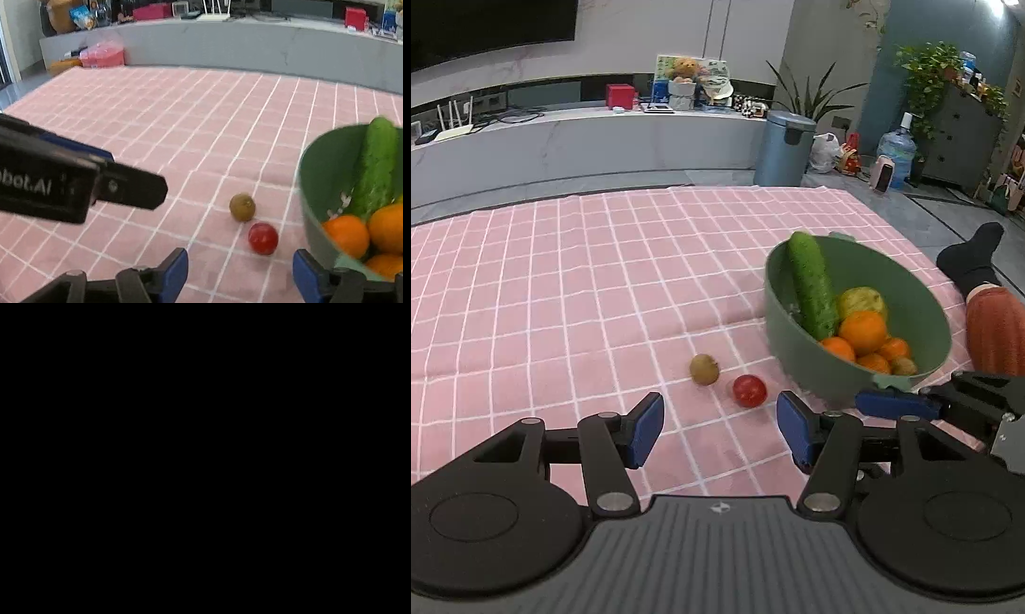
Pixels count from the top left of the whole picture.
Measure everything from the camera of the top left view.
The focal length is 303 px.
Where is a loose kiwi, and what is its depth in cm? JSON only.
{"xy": [242, 207], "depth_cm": 28.6}
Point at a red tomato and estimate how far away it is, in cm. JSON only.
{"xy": [263, 238], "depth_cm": 25.6}
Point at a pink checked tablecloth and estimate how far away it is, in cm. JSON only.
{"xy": [173, 120], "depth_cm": 45.9}
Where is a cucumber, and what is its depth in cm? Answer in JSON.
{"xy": [374, 168], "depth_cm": 24.7}
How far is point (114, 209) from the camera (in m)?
0.311
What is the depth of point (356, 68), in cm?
155.0
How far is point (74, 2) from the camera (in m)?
1.829
